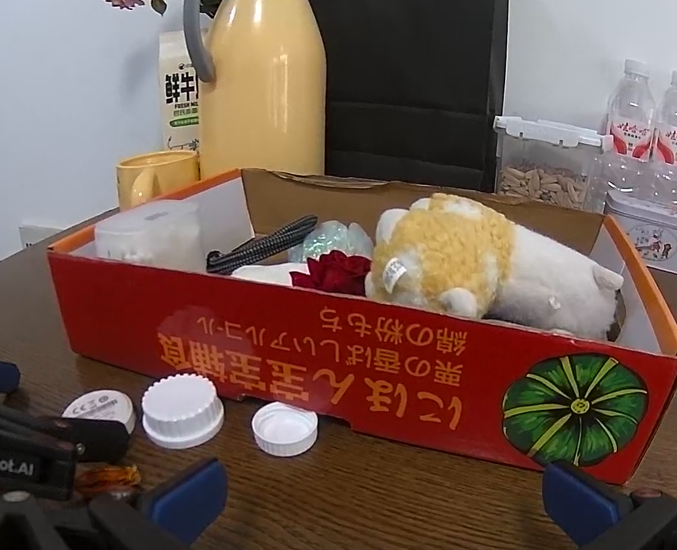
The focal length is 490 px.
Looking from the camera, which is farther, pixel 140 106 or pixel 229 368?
pixel 140 106

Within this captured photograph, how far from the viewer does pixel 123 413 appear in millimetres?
217

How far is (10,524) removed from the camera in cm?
6.5

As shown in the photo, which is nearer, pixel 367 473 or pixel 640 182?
pixel 367 473

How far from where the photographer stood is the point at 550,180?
18.46 inches

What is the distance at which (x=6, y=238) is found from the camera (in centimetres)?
124.1

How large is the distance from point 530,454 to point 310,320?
110 millimetres

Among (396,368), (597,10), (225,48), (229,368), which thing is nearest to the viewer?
(396,368)

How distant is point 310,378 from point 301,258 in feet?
0.395

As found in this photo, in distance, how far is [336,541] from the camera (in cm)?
16.2

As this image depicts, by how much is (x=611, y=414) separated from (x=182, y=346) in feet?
0.654

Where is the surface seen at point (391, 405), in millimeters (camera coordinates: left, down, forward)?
(-22, 56, 202)

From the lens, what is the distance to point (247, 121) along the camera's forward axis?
46.7 cm

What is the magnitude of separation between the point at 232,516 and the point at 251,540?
15mm

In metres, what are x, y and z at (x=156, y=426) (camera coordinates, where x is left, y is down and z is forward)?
(0.086, 0.068, 0.208)

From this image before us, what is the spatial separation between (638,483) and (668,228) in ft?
1.169

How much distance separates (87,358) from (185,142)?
1.321ft

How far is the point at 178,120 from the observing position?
596 mm

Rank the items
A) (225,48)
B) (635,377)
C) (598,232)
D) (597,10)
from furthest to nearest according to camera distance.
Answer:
(597,10) > (225,48) > (598,232) > (635,377)

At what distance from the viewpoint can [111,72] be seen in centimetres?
85.4

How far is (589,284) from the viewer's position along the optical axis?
215 millimetres

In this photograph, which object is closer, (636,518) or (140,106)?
(636,518)

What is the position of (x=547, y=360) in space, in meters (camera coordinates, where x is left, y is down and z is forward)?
(-0.078, 0.030, 0.167)
